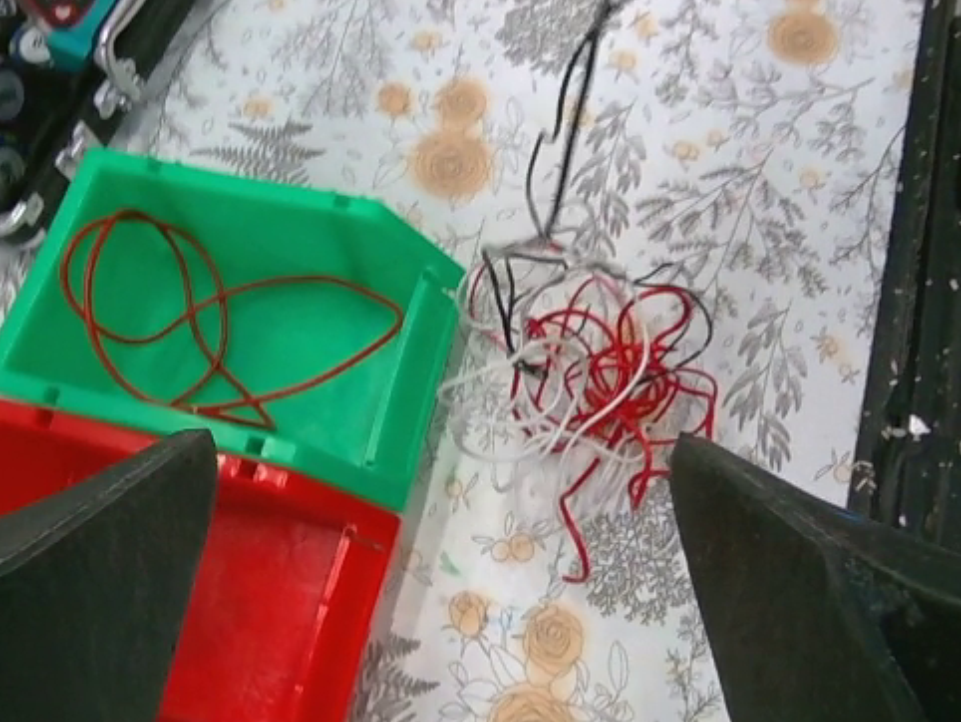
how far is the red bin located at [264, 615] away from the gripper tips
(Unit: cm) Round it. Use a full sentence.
The red bin located at [264, 615] sits 24 centimetres from the gripper's fingertips.
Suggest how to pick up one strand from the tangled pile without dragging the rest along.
Pinch a loose end and pull slowly.
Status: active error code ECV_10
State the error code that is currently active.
The active error code is ECV_10.
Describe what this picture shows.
Two dark gripper fingers reach over a flower-patterned surface with a tangle of red, white and black strands, beside a green bin holding a red cord and an adjoining red bin.
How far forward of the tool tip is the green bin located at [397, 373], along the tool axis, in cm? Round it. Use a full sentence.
Projected onto the approach axis, the distance from the fingertips to the green bin located at [397, 373] comes to 13 centimetres.
